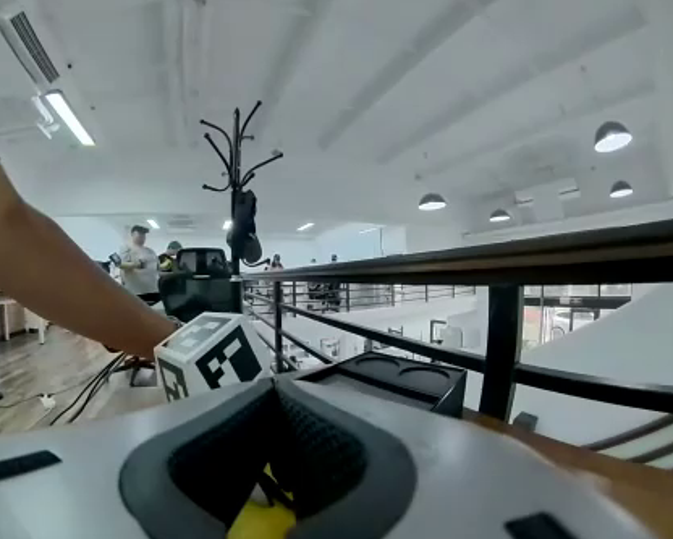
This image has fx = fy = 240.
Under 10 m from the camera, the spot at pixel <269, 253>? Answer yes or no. yes
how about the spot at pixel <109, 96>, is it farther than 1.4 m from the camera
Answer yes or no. yes
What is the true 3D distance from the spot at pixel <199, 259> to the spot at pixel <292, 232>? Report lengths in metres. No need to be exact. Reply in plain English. They're about 4.8 m apart.
